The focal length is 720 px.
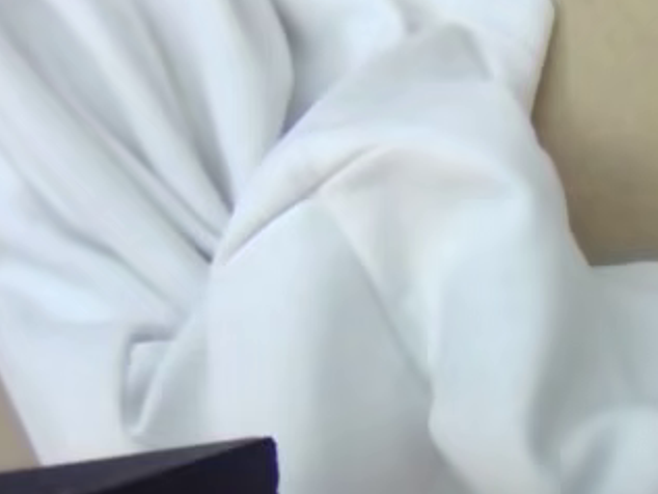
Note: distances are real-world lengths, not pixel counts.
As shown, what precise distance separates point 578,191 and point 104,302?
0.145 meters

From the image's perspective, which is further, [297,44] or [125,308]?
[297,44]

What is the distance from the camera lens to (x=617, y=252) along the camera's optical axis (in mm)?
201

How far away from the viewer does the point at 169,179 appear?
19.7cm

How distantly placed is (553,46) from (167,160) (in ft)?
0.411

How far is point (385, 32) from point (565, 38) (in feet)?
0.196

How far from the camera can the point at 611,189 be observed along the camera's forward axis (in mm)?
204

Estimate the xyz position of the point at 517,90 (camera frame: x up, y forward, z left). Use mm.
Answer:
(49, 213, -57)

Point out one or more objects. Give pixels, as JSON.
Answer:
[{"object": "bunched cloth", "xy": [391, 382]}]

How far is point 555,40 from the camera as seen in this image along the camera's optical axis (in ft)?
0.710

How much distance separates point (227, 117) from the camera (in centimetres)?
20.0

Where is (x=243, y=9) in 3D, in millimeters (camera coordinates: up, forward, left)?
(71, 206, 28)

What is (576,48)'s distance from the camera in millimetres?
214

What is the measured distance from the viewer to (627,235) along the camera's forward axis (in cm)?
20.1

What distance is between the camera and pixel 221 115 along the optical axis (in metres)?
0.201

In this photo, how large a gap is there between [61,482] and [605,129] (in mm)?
188
